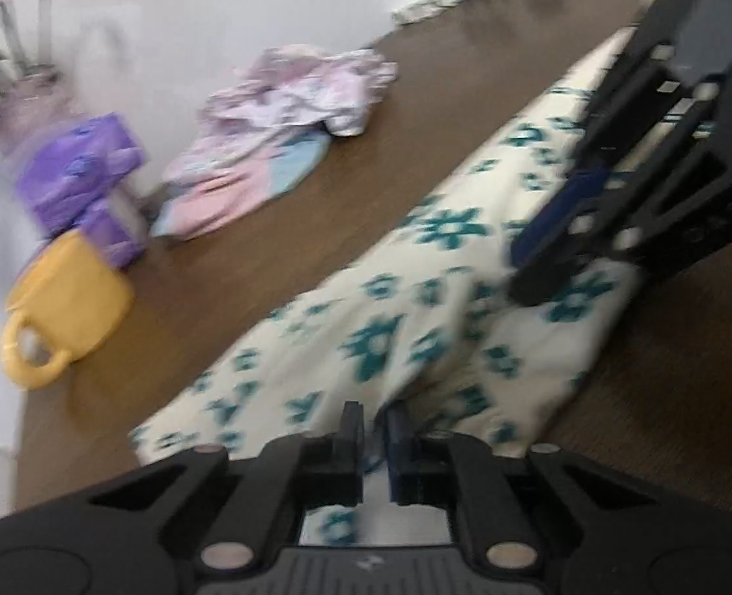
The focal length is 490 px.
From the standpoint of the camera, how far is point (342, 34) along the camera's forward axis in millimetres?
686

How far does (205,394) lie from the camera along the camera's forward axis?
0.234 meters

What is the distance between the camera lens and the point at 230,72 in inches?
25.19

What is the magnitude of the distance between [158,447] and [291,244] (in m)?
0.163

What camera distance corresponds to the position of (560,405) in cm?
15.8

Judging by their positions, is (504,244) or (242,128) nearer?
(504,244)

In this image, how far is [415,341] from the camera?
172mm

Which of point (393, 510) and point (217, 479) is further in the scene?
point (393, 510)

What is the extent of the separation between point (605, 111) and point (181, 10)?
636 millimetres

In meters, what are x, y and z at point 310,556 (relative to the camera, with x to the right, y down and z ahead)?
(-0.008, 0.036, 0.060)

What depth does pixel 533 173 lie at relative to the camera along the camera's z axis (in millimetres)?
231

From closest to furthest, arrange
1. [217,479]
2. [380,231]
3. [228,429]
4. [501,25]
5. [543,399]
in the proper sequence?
1. [217,479]
2. [543,399]
3. [228,429]
4. [380,231]
5. [501,25]

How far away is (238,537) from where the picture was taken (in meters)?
0.064

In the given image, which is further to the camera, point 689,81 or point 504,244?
point 504,244

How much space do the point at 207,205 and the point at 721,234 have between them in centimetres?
39.1

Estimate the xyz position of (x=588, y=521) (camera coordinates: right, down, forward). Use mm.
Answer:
(34, 35, 64)

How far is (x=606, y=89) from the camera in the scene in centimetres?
16.4

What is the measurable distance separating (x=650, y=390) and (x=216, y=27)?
696mm

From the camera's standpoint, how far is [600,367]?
0.163m

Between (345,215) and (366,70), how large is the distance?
0.766ft

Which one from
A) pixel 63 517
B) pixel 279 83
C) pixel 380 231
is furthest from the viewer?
pixel 279 83

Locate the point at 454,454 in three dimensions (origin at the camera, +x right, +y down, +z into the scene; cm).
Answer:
(1.8, 3.2, 9.4)

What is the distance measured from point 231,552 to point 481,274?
15.0 cm
